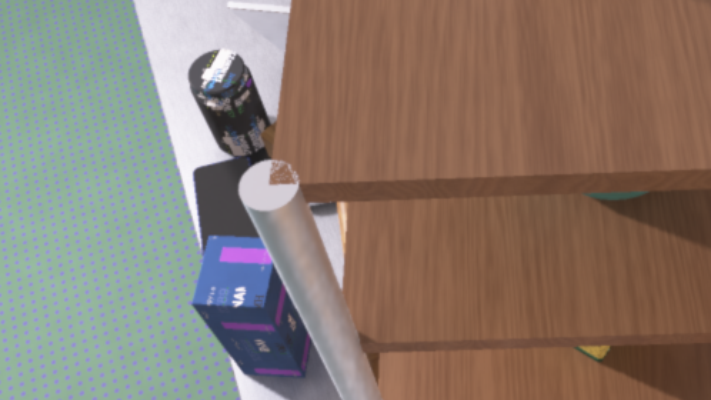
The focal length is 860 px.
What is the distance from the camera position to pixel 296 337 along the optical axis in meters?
0.885

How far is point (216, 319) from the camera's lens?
812 millimetres

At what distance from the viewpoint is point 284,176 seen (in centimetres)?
31.4

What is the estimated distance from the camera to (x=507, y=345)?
433 millimetres

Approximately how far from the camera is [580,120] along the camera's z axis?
1.010 ft

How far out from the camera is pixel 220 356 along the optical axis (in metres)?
1.731

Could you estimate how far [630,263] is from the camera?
17.21 inches

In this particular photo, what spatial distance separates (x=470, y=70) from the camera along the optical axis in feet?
1.074

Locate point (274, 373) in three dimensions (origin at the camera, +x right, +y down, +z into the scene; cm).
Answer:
(-8.4, 18.3, 92.5)

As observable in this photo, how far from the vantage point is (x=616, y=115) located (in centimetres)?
30.7
